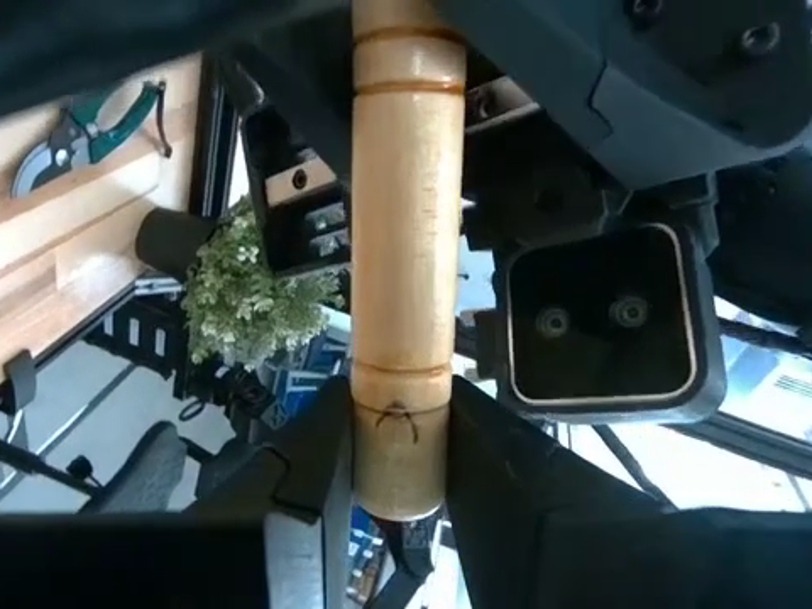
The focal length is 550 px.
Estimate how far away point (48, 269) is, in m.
0.513
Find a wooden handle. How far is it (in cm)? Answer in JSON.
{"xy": [408, 49], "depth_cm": 7.9}
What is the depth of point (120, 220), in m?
0.609
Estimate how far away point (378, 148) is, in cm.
8.2
